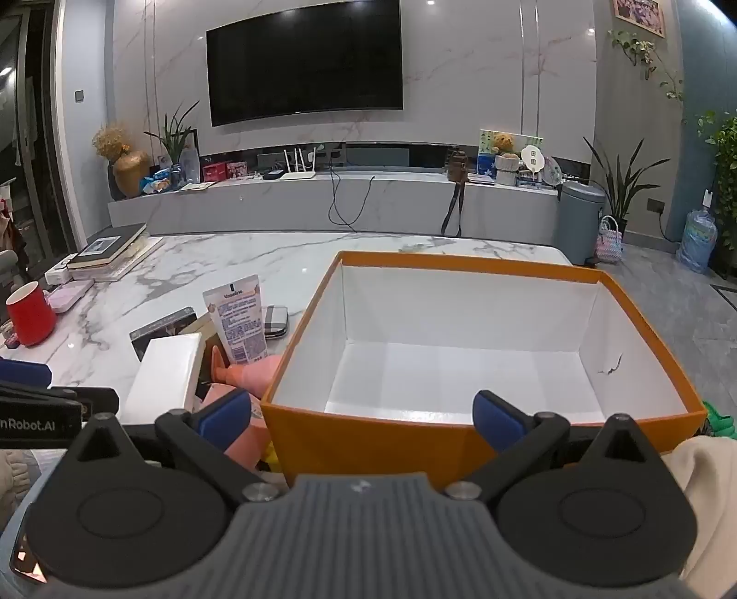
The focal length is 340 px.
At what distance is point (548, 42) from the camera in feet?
4.401

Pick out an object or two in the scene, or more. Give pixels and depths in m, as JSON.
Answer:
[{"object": "empty orange box", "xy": [369, 443], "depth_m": 0.179}, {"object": "plaid wallet", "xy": [275, 321], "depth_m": 0.428}]

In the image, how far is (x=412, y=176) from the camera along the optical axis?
6.018ft

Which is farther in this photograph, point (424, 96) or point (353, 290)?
point (424, 96)

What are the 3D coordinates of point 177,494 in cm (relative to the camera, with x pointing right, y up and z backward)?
(-3.4, -3.3, -5.0)

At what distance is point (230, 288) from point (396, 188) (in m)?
1.628

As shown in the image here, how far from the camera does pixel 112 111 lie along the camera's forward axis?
1937 mm

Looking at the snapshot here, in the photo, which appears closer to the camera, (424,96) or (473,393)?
(473,393)

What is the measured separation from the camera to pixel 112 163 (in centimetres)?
201.0

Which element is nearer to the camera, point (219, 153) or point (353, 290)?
point (353, 290)

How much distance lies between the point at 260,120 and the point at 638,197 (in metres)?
2.563

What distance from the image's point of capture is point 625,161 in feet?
5.193

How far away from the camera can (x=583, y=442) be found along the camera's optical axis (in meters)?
0.075

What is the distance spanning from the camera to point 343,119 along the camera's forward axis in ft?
6.051

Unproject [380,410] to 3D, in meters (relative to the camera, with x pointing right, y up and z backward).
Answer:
(0.017, -0.097, -0.325)

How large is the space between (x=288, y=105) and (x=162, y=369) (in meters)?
1.977

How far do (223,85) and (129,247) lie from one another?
1.681 metres

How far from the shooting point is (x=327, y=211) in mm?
1917
